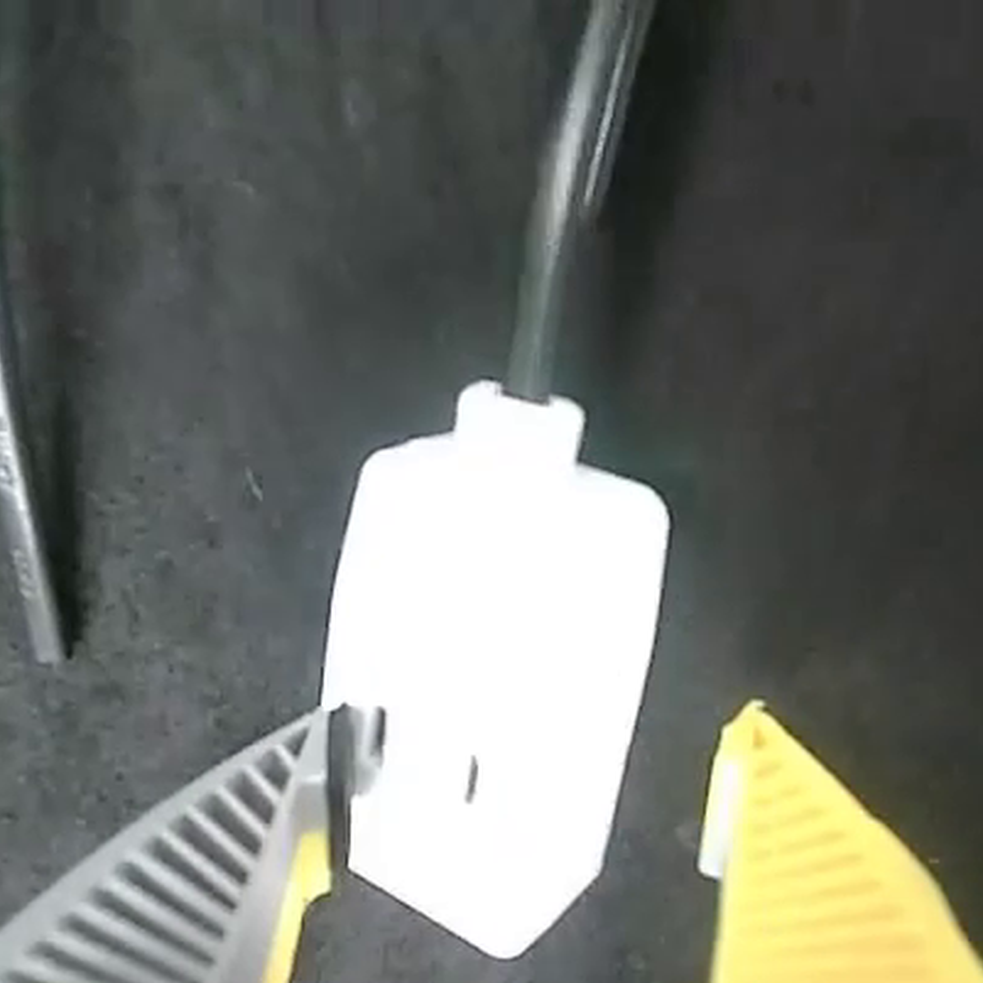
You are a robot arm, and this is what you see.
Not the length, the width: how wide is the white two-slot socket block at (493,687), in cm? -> about 3.2 cm
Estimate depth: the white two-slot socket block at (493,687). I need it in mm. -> about 107 mm
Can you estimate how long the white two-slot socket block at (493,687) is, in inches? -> about 2.1 in
